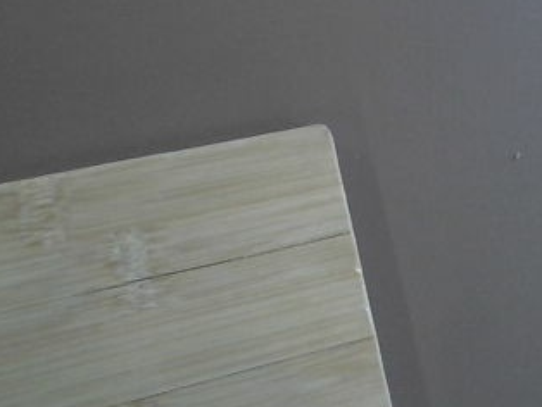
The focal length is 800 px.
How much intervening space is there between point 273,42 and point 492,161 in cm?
8.3

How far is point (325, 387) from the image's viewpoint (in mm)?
234

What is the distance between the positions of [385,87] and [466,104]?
0.029m

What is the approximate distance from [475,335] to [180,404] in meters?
0.094

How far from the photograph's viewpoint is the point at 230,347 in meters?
0.233

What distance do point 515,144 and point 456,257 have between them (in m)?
0.045

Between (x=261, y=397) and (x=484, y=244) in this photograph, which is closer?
(x=261, y=397)

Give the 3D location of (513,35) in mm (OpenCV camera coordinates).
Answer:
(84, -59, 269)

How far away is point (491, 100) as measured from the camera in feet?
0.872

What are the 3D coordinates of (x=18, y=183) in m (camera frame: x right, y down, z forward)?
(-0.068, -0.006, 0.231)

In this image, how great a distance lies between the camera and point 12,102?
0.249 meters

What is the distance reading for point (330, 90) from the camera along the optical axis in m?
0.260

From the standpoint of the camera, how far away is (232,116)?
0.255m

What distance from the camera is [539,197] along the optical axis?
264 mm

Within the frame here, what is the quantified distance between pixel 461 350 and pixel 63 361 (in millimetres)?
119

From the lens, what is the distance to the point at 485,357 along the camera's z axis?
0.256 meters

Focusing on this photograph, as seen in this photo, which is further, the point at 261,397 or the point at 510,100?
the point at 510,100

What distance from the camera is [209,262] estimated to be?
235 millimetres

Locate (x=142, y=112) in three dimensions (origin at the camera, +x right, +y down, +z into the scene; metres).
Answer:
(-0.039, -0.028, 0.252)
